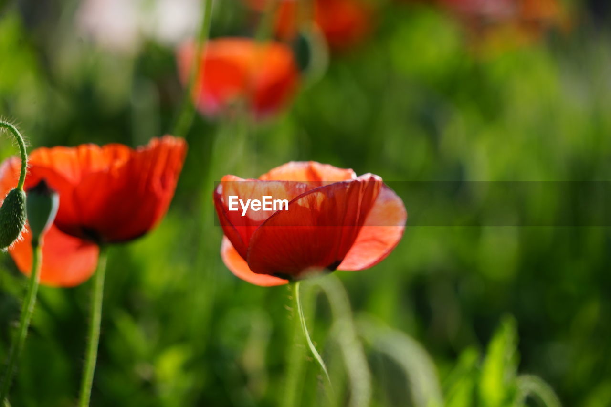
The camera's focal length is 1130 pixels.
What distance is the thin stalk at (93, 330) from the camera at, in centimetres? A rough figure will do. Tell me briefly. Around 41 cm.
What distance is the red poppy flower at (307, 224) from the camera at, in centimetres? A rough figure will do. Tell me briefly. Around 38 cm.
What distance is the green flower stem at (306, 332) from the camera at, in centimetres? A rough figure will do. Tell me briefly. Around 37 cm.
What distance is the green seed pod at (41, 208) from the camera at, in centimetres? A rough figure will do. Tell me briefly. Around 37 cm.
